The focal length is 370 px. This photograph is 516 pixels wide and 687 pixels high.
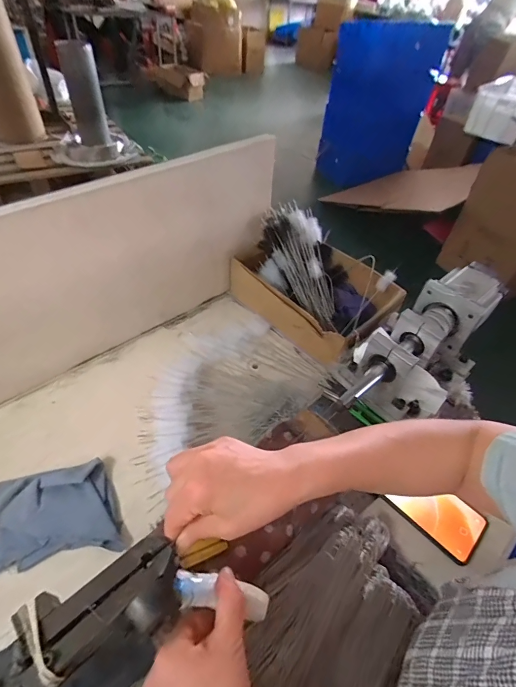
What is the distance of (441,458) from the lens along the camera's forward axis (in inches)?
12.89

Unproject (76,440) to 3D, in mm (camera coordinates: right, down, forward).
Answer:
(-259, 139, 524)

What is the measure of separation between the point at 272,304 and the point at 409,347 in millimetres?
252

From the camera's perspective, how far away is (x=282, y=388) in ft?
1.98

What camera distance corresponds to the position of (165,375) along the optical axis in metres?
0.56

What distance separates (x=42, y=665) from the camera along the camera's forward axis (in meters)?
0.24

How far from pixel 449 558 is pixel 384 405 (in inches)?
7.68

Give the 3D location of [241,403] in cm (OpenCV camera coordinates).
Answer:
(-2.6, 9.6, 58.5)

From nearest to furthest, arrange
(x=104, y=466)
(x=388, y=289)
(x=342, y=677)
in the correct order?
1. (x=342, y=677)
2. (x=104, y=466)
3. (x=388, y=289)

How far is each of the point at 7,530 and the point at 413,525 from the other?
495mm

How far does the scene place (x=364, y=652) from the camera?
0.37m

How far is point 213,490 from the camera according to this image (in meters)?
0.28

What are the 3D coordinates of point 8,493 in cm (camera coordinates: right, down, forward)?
(-31.0, 18.7, 45.6)

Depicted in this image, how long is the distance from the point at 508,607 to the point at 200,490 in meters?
0.22

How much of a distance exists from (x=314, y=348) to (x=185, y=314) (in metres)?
0.27

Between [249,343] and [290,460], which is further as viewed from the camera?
[249,343]

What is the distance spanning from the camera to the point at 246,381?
62.1cm

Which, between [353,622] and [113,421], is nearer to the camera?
[353,622]

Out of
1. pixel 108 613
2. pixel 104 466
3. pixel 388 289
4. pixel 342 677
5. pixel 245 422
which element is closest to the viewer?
pixel 108 613

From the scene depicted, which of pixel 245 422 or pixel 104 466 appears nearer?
pixel 104 466

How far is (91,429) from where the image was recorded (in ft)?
1.75

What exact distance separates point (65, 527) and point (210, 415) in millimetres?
224

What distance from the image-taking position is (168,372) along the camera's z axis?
1.877 feet
